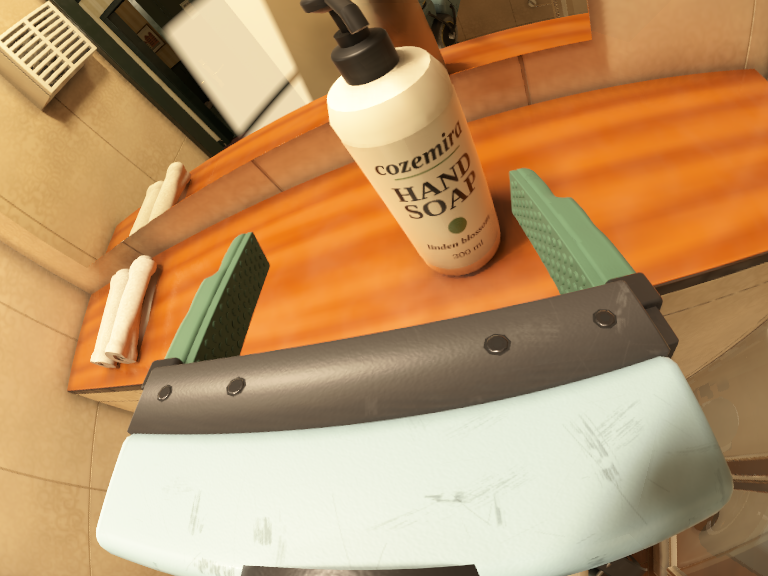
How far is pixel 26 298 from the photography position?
468 mm

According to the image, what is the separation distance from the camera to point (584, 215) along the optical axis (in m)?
0.10

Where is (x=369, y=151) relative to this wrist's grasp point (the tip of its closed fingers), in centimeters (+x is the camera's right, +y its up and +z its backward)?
(-0.6, 3.6, -1.5)

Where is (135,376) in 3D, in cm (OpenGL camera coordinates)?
(-33.9, -12.1, -40.6)

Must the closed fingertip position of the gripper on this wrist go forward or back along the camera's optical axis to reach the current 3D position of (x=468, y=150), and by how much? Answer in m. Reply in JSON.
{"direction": "forward", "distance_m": 0.033}

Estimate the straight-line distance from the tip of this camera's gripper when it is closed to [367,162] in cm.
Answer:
4.3

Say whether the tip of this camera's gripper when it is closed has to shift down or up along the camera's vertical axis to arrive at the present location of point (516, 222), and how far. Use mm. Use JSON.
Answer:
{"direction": "up", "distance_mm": 22}

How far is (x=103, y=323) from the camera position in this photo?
1.464ft

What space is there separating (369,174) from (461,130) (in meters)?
0.05

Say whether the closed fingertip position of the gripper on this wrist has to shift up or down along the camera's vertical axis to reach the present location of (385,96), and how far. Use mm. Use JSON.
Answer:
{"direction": "up", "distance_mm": 54}

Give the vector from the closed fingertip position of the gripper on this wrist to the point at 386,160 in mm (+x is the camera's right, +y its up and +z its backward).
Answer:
(3, 33, -18)

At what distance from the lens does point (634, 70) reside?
0.26 metres

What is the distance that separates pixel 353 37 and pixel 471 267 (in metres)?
0.17

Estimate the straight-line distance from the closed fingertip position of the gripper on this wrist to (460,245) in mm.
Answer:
96

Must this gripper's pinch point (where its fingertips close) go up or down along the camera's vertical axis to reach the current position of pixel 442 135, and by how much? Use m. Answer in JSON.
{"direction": "up", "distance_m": 0.044}

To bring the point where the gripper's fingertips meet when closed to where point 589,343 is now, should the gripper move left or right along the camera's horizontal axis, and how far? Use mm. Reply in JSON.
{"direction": "right", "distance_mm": 36}

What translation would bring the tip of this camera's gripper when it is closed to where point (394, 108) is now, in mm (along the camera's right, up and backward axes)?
(6, 49, 5)

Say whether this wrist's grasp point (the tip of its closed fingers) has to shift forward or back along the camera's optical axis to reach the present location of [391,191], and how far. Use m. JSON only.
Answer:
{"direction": "forward", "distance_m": 0.042}

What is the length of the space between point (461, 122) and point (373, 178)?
0.06 meters

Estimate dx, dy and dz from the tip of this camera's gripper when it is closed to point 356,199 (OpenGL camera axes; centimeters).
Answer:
(-2.6, 6.0, -20.7)
